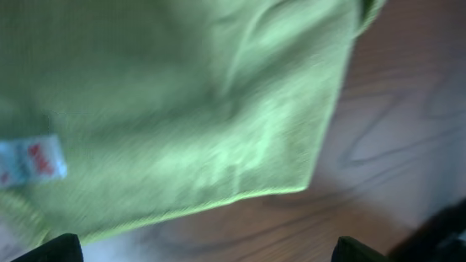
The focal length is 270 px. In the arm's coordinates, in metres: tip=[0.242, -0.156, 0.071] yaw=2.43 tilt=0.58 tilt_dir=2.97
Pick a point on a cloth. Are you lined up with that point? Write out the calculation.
Cloth: pixel (180, 88)
Spot straight below the gripper: (135, 186)
Offset right in the picture ≈ 0.030 m
Offset up in the picture ≈ 0.059 m
Picture right, in the arm's axes = (cos(yaw), sin(yaw)) = (cos(2.43), sin(2.43)) = (-0.757, 0.653)
Picture up, in the arm's axes = (-sin(yaw), cos(yaw)) = (-0.653, -0.757)
Move = offset right × picture right + offset up × picture up = 0.030 × (-0.757, 0.653) + 0.059 × (-0.653, -0.757) = (-0.061, -0.025) m
New position = tip + move = (0.242, -0.156) + (-0.061, -0.025) = (0.181, -0.181) m
Length of the move = √((-0.061)² + (-0.025)²) = 0.066 m
Lined up (within 0.02 m)? 0.066 ≥ 0.02, so no
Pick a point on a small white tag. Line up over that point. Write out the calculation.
Small white tag: pixel (13, 163)
Spot straight below the gripper: (135, 186)
Offset right in the picture ≈ -0.060 m
Offset up in the picture ≈ 0.021 m
Picture right, in the arm's axes = (cos(yaw), sin(yaw)) = (cos(2.43), sin(2.43)) = (-0.757, 0.653)
Picture up, in the arm's axes = (-sin(yaw), cos(yaw)) = (-0.653, -0.757)
Move = offset right × picture right + offset up × picture up = -0.060 × (-0.757, 0.653) + 0.021 × (-0.653, -0.757) = (0.032, -0.055) m
New position = tip + move = (0.242, -0.156) + (0.032, -0.055) = (0.274, -0.211) m
Length of the move = √(0.032² + (-0.055)²) = 0.064 m
Lined up before moving (within 0.02 m)? 0.064 ≥ 0.02, so no
